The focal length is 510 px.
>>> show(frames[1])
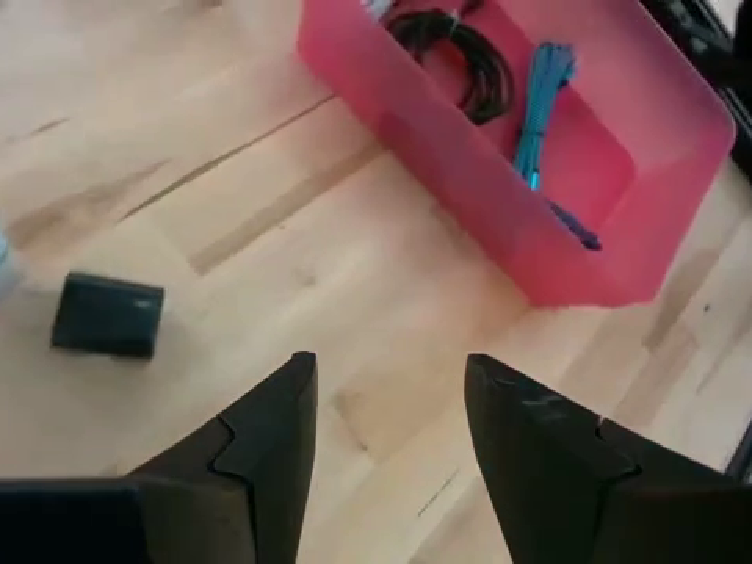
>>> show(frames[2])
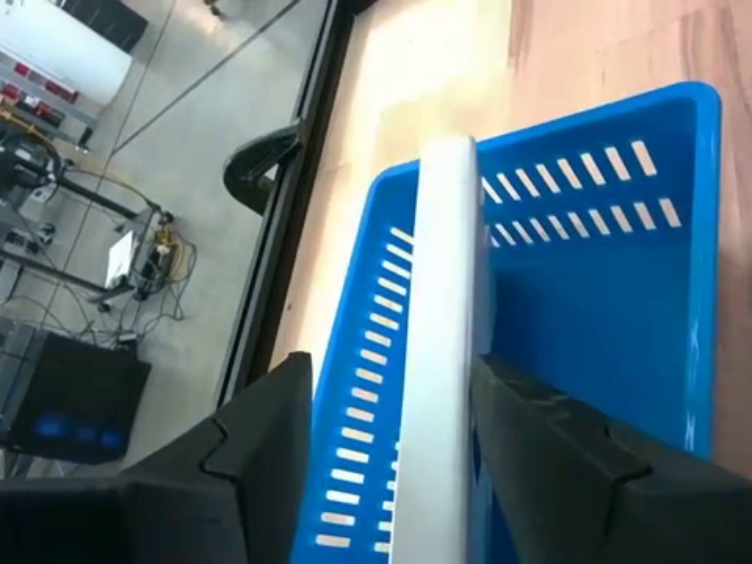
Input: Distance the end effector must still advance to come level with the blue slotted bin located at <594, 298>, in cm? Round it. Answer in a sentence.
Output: The fingertips would come level with the blue slotted bin located at <594, 298> after a forward move of 7 centimeters.
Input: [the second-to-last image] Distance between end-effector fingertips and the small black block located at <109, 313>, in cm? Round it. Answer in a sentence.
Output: The small black block located at <109, 313> sits 14 centimeters from the gripper's fingertips.
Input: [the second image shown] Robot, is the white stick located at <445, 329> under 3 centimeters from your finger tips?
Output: yes
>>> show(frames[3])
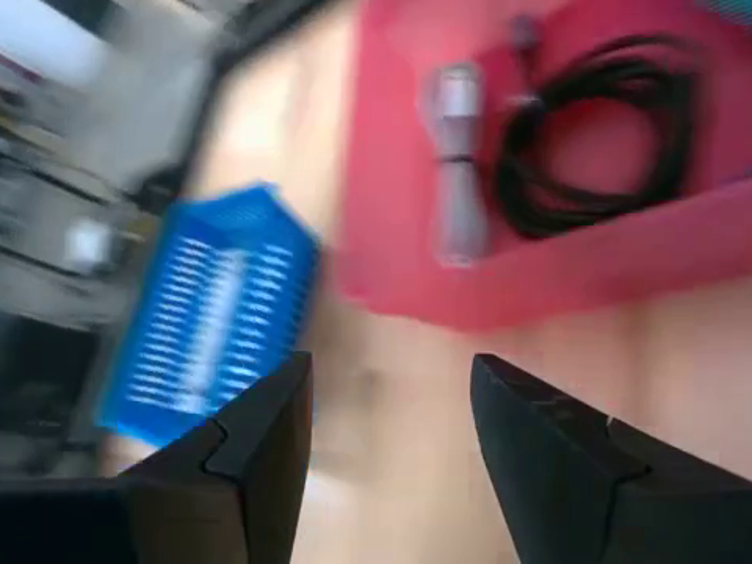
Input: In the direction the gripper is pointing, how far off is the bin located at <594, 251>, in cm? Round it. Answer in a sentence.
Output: The forward offset of the bin located at <594, 251> from the gripper's fingertips along the gripper's pointing direction is 4 centimeters.
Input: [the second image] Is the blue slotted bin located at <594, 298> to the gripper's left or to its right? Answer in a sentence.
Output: To reach the blue slotted bin located at <594, 298>, the hand has to go right.
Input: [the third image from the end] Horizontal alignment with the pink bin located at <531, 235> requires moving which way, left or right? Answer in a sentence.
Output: In the photo, the pink bin located at <531, 235> is found to the right of the gripper.
